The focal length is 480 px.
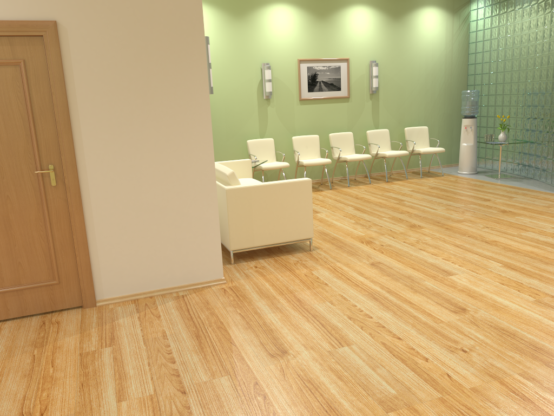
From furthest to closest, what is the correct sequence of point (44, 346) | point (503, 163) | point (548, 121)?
point (503, 163)
point (548, 121)
point (44, 346)

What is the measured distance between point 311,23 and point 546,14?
3.67 metres

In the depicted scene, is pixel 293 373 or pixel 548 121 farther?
pixel 548 121

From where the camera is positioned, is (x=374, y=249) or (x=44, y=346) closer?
(x=44, y=346)

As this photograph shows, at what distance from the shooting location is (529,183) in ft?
25.3

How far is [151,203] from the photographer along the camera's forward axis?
3.79 metres

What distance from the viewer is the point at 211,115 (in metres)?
7.91

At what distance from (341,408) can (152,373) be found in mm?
1123

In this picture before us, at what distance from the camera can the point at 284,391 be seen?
2551 millimetres

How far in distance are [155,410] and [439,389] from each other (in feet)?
4.83

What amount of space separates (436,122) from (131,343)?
799 cm

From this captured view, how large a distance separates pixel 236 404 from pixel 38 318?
1.96m

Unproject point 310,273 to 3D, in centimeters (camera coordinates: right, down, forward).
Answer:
(30, 58, 426)

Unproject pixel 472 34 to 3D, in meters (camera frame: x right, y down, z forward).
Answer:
(3.79, -3.36, 9.29)

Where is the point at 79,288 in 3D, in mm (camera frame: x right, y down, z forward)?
(-1531, 624, 3724)

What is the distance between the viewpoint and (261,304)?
12.0ft

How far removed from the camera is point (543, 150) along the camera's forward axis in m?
7.70

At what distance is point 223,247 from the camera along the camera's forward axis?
5138 mm

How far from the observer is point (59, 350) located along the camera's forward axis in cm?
312

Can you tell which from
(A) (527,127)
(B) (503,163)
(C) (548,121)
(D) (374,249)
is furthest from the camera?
(B) (503,163)

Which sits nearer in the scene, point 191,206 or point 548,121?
point 191,206

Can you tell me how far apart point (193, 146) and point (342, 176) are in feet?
18.1

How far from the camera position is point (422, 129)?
9146mm
